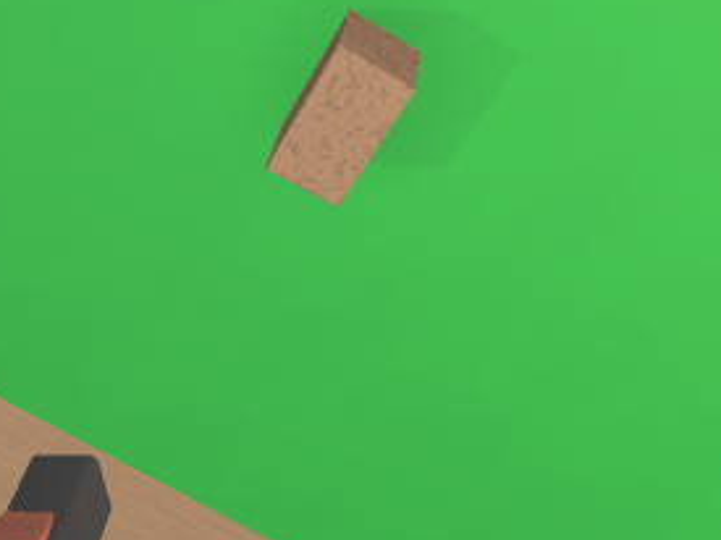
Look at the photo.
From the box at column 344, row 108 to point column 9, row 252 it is 222 mm.
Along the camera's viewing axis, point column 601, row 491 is 553 mm out.
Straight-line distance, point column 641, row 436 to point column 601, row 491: 52 mm.
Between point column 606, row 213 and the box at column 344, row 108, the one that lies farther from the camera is point column 606, row 213.
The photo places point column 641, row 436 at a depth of 524 mm.
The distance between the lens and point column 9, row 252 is 490 mm.
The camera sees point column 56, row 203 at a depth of 469 mm.
